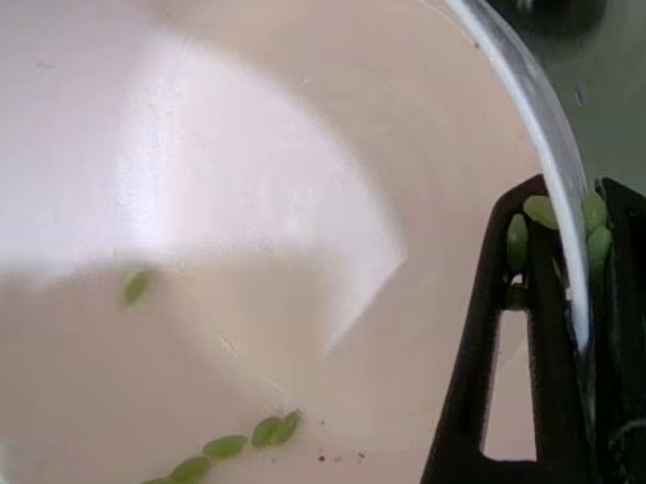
Prompt: what is distance of the spot at pixel 69,217 to the camera
Response: 19 centimeters

Prompt: What is the distance between the camera and the spot at pixel 133,243?
Response: 20 centimeters

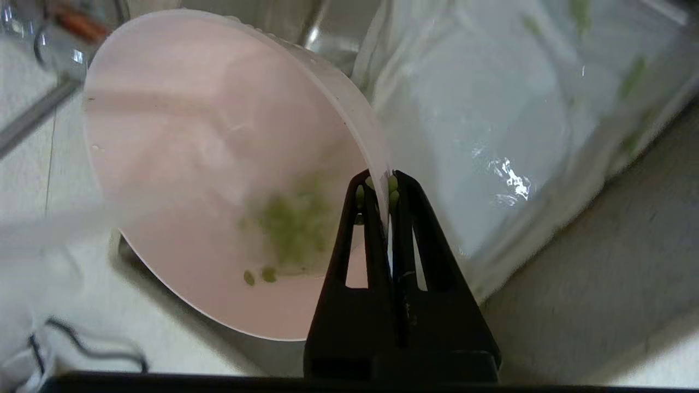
Prompt: what is distance of the spot at pixel 396,143 to the camera
Response: 44 centimeters

Prompt: What is the distance between the camera and the spot at pixel 560,368?
Response: 29 centimeters

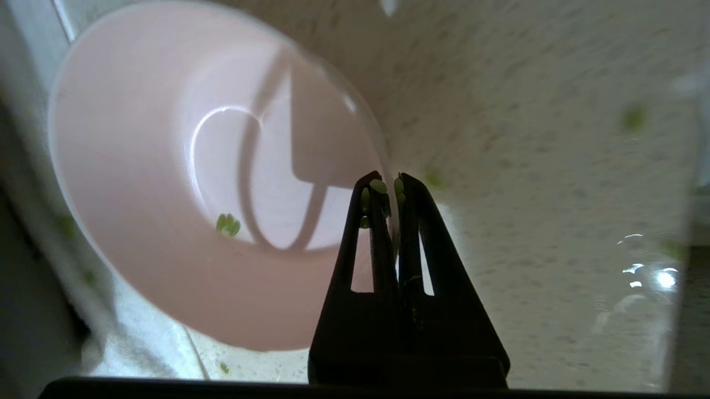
Prompt: what is distance of the spot at pixel 282,247 to the camera
Response: 18 centimeters

Prompt: What is the distance between the camera and the spot at pixel 233,304?
Response: 17 centimeters

